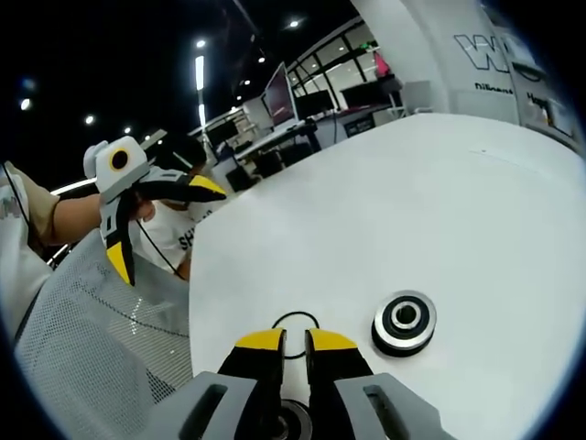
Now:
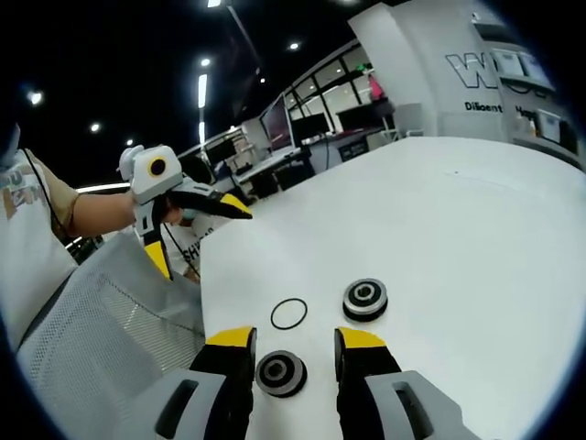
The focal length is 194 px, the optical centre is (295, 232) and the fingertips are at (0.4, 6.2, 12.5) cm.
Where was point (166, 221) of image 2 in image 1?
[138, 217]
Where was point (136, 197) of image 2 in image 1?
[102, 196]
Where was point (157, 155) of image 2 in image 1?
[118, 147]
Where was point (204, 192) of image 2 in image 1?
[172, 178]
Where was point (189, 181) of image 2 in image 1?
[157, 170]
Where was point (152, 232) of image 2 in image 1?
[115, 233]
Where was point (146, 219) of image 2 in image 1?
[111, 219]
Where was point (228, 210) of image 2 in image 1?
[201, 193]
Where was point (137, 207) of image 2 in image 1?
[103, 206]
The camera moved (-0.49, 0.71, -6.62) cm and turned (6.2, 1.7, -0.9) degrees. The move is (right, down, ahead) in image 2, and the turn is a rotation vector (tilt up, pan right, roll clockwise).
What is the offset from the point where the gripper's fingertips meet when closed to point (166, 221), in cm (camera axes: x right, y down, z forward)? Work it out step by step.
Match in image 1: (138, 217)
Lens distortion: too large to triangulate
Depth by eye ≈ 25.6 cm
Right of the camera ≈ -20.3 cm
Down from the camera ≈ -1.8 cm
Offset = (right, down, depth) - fingertips = (-20.3, -1.8, 25.6) - (0.4, 6.2, 12.5) = (-20.7, -8.0, 13.1) cm
Between the fingers? no
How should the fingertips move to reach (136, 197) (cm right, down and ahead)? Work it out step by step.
Match in image 1: (102, 196)
Lens distortion: too large to triangulate
Depth by eye ≈ 18.4 cm
Right of the camera ≈ -20.3 cm
Down from the camera ≈ -4.6 cm
Offset = (right, down, depth) - fingertips = (-20.3, -4.6, 18.4) - (0.4, 6.2, 12.5) = (-20.7, -10.8, 5.9) cm
Between the fingers? no
